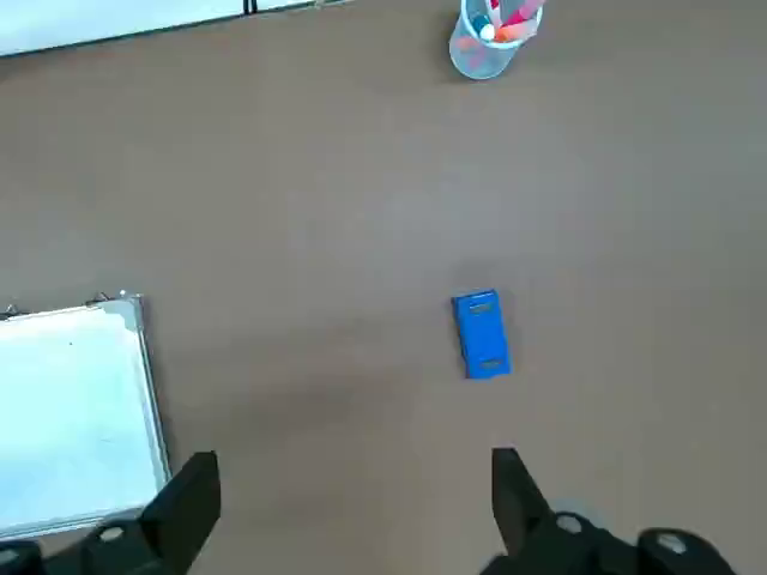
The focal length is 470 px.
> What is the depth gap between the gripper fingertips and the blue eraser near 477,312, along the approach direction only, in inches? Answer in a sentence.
In the gripper's forward direction, the gap from the tips to the blue eraser near 477,312 measures 16.9 in.
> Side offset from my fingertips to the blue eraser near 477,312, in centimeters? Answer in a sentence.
The left/right gap between the gripper fingers and the blue eraser near 477,312 measures 12.3 cm right.
